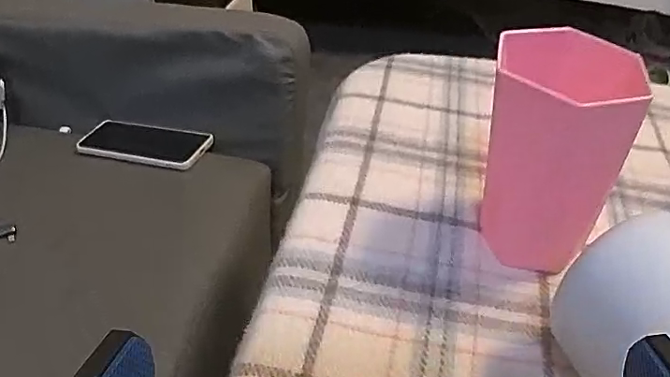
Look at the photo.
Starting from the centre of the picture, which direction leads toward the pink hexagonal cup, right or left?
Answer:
right
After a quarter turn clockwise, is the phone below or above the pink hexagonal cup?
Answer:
above
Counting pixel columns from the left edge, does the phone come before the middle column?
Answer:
yes
